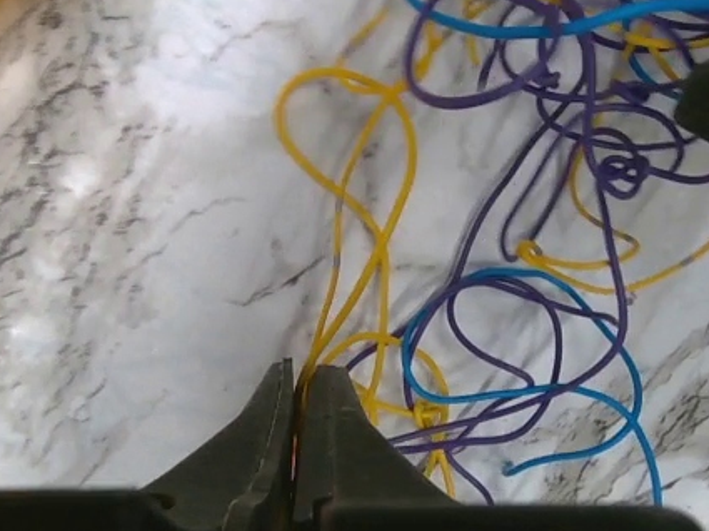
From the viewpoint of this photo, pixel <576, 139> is 18 cm away.
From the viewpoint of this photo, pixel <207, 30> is 15 cm away.
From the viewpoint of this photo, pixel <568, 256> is 18 cm away.
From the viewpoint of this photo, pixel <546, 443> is 20 cm away.
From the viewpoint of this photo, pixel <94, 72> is 15 cm away.
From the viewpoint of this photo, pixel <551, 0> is 17 cm away.
